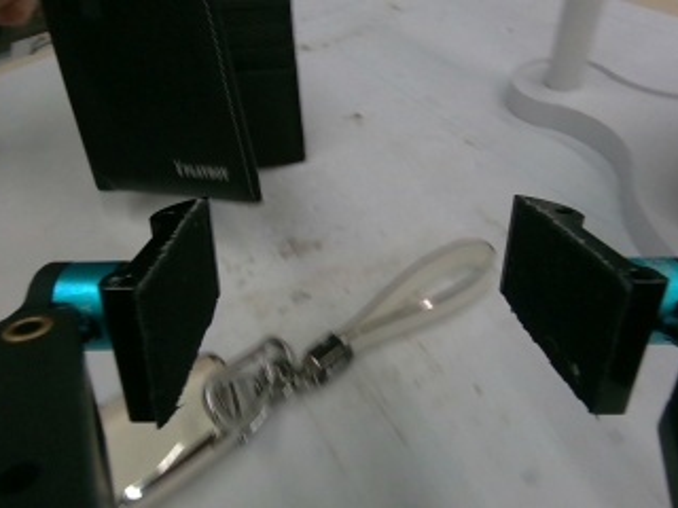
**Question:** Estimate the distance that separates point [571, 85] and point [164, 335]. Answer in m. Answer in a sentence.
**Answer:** A straight line from point [571, 85] to point [164, 335] would be 0.269 m long.

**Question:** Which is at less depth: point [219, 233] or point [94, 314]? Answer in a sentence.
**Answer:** Depth-wise, of point [219, 233] and point [94, 314], the nearer is point [94, 314].

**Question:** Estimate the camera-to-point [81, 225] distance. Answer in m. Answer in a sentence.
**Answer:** Point [81, 225] lies at roughly 0.257 m from the camera.

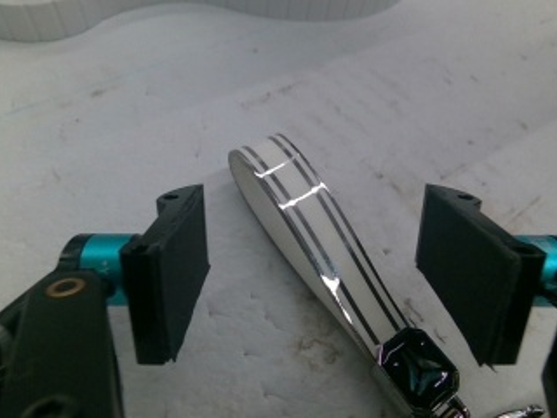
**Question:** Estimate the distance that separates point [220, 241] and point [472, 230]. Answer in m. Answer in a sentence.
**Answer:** A straight line from point [220, 241] to point [472, 230] would be 0.072 m long.

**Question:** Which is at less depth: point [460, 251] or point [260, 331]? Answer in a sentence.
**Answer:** Depth-wise, of point [460, 251] and point [260, 331], the nearer is point [460, 251].

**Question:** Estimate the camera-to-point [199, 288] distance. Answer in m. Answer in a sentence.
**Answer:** Point [199, 288] lies at roughly 0.095 m from the camera.

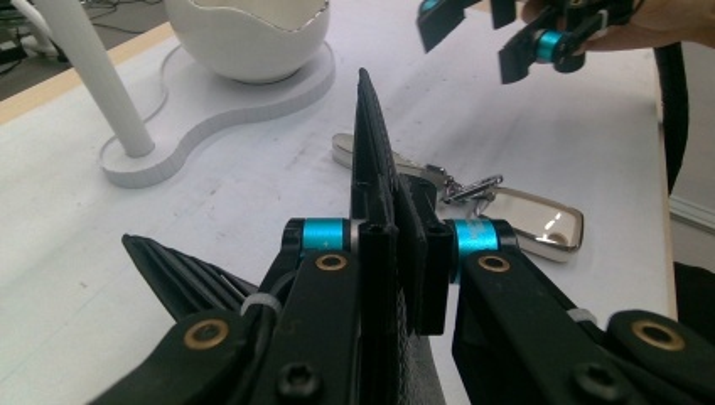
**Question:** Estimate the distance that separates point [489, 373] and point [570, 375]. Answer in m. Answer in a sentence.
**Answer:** A straight line from point [489, 373] to point [570, 375] would be 0.019 m long.

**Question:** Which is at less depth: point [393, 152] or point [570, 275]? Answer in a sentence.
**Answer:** Depth-wise, of point [393, 152] and point [570, 275], the nearer is point [570, 275].

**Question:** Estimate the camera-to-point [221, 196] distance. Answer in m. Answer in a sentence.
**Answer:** Point [221, 196] lies at roughly 0.262 m from the camera.

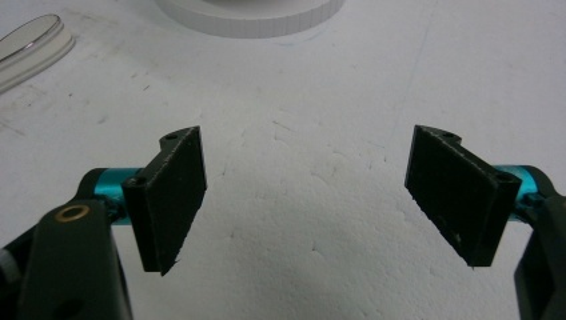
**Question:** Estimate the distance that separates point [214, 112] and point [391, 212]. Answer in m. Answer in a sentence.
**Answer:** A straight line from point [214, 112] to point [391, 212] would be 0.111 m long.

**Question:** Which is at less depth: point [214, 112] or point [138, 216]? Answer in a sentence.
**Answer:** Depth-wise, of point [214, 112] and point [138, 216], the nearer is point [138, 216].

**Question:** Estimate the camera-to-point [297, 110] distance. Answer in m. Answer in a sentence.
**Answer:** Point [297, 110] lies at roughly 0.173 m from the camera.

